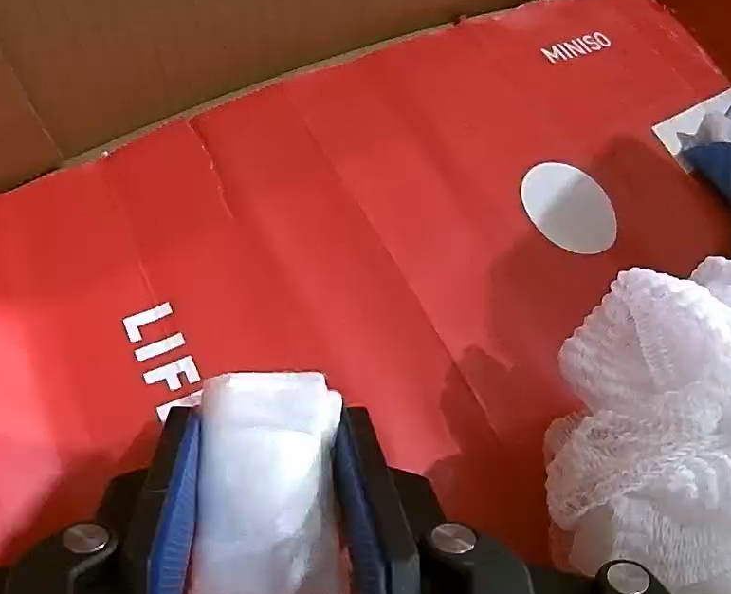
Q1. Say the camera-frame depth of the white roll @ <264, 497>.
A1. It's 10.1 cm away.

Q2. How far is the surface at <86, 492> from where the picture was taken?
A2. The camera is 11.5 cm from the surface at <86, 492>.

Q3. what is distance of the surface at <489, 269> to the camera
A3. It's 14.9 cm away.

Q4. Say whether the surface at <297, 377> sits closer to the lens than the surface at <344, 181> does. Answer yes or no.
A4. yes

